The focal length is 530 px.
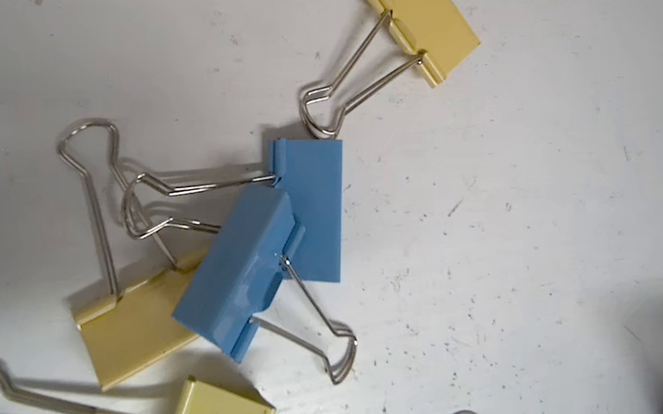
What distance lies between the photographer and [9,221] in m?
0.168

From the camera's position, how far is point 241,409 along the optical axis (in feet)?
0.603

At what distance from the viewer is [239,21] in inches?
8.04

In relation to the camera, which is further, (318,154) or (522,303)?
(522,303)

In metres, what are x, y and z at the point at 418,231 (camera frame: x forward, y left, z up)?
(0.243, -0.038, -0.009)

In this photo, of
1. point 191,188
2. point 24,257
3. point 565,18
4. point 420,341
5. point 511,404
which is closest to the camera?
point 24,257

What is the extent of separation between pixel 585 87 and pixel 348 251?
0.164 metres

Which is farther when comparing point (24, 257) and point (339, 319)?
point (339, 319)

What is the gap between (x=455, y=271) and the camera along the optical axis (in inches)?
9.95

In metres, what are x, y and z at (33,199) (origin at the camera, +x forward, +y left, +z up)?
(0.171, 0.101, 0.002)

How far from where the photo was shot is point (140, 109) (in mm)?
187

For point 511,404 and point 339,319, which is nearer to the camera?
point 339,319

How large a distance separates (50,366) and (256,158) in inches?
3.89

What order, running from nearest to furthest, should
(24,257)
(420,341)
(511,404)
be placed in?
(24,257), (420,341), (511,404)

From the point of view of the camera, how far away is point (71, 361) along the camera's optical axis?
0.178 m

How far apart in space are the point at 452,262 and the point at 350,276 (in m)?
0.053

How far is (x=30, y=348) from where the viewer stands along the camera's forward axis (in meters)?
0.172

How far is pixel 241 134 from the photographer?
20.5 cm

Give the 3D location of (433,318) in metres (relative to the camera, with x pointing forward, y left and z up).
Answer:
(0.247, -0.044, -0.045)

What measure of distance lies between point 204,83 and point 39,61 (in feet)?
0.190

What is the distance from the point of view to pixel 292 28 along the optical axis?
21.5 cm

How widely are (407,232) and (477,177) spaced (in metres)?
0.046

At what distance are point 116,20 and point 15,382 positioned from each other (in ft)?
0.394
